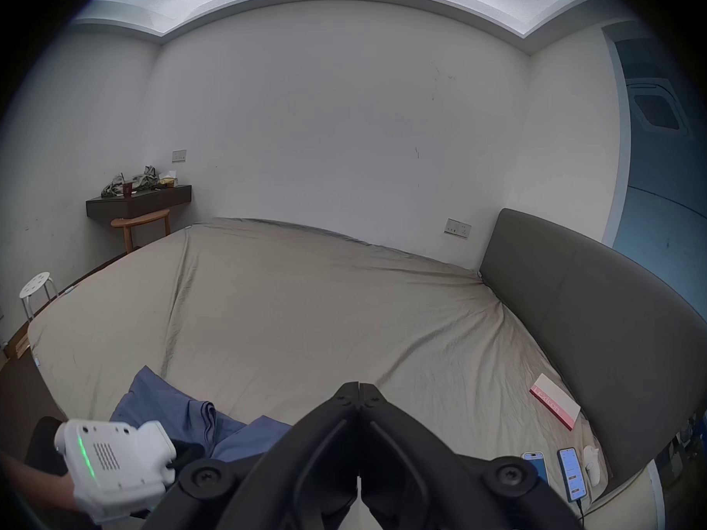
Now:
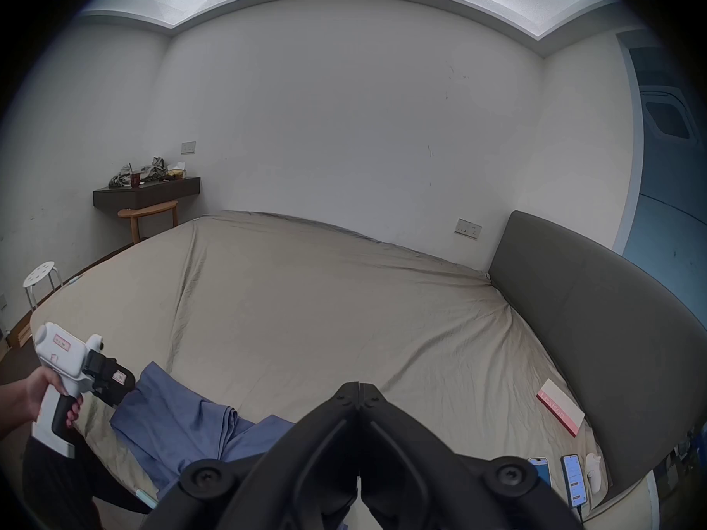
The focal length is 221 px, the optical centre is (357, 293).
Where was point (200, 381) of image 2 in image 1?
[194, 384]
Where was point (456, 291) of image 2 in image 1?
[446, 290]
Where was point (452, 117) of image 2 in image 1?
[439, 119]
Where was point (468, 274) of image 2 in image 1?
[459, 273]
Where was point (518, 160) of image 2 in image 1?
[505, 158]
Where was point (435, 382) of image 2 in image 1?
[425, 380]
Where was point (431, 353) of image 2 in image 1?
[421, 351]
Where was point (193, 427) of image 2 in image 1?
[184, 428]
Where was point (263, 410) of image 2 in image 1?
[255, 411]
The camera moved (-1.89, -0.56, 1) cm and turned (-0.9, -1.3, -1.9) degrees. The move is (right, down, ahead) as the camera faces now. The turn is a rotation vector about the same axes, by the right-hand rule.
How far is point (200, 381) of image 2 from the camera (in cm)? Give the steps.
In image 1: (194, 384)
Lens distortion: too large to triangulate
Depth by eye ≈ 34.7 cm
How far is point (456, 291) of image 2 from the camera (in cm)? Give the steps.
In image 1: (446, 290)
Lens distortion: small
With the camera's turn undone = (446, 290) rotated by (0.9, 1.3, 1.9) degrees = (452, 290)
Disparity in x = 452 − 456 = -4 px, too small to triangulate
Depth by eye ≈ 100.6 cm
